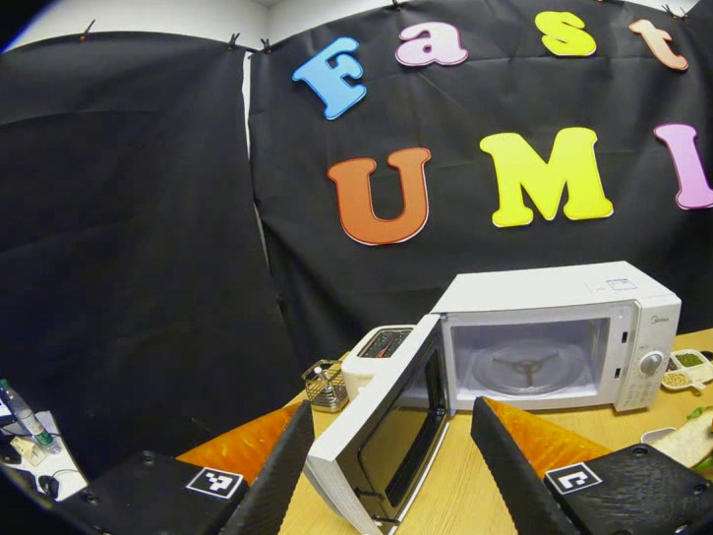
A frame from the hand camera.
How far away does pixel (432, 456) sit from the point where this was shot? 0.392m
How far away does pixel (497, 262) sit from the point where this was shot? 0.762m
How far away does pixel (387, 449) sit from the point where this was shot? 0.277m
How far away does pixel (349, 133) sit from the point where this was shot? 0.844m
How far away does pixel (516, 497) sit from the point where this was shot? 0.068m
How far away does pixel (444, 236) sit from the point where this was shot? 0.799m
